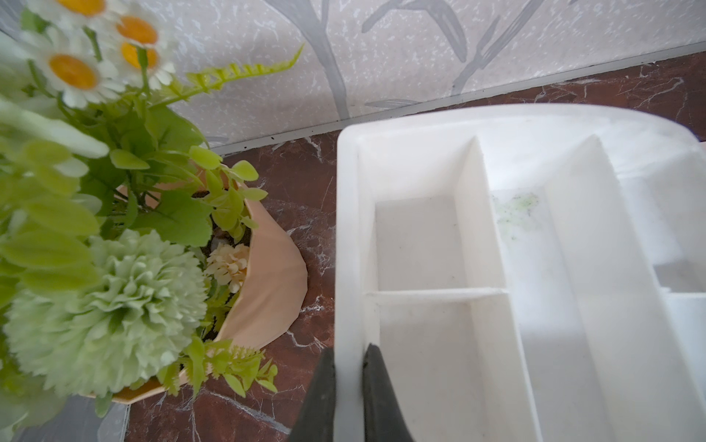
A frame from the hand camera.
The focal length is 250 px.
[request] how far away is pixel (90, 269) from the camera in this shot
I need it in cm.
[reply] about 9 cm
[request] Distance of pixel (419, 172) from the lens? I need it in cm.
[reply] about 14 cm
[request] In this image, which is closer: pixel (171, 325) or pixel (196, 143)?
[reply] pixel (171, 325)
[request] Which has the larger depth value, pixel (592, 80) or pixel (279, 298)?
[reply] pixel (592, 80)
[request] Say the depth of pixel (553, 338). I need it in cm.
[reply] about 14 cm
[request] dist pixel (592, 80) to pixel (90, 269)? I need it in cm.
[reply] about 59 cm
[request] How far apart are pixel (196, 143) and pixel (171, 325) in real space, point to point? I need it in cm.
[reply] about 10 cm
